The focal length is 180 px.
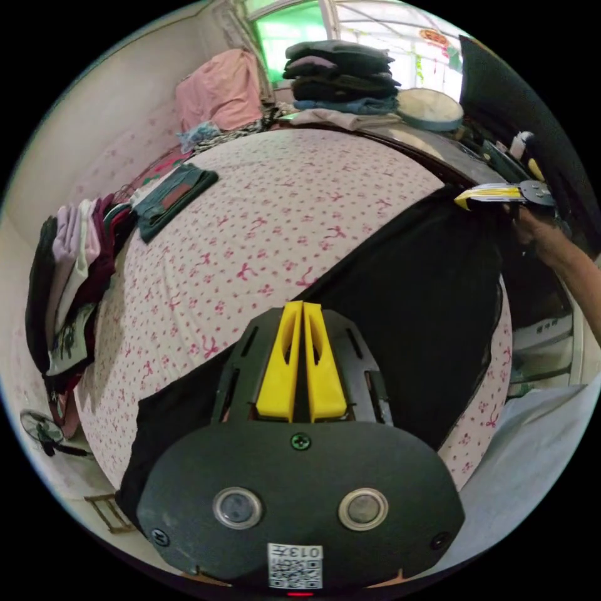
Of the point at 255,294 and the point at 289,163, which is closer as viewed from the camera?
the point at 255,294

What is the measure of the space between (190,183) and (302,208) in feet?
1.326

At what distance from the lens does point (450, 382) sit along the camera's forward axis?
0.169 m

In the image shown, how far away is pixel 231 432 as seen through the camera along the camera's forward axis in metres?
0.047

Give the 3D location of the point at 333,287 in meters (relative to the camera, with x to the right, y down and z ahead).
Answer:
(0.041, -0.024, 0.237)

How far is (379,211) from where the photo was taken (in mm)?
290

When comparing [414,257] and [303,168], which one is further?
[303,168]

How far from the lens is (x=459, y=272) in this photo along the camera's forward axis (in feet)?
0.711

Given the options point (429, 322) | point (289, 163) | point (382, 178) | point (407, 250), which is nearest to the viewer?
point (429, 322)

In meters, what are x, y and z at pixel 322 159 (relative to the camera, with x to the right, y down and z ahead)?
(0.050, -0.398, 0.386)

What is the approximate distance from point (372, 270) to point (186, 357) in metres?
0.316

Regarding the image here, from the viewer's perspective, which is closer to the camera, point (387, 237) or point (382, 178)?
point (387, 237)

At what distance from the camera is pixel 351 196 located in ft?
1.028

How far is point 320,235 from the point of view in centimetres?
28.4

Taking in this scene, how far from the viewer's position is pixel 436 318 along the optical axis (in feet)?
0.660

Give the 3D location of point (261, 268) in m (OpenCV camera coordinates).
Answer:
(-0.069, -0.059, 0.275)

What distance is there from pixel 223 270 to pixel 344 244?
21.1 cm

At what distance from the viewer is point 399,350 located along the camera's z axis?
0.642 ft

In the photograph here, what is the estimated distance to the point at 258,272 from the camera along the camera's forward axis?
0.274 meters

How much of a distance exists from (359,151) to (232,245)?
46.4cm

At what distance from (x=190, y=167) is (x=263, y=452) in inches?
33.09

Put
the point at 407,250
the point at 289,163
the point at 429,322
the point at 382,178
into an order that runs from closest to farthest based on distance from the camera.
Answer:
the point at 429,322
the point at 407,250
the point at 382,178
the point at 289,163

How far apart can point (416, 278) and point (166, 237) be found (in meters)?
0.567
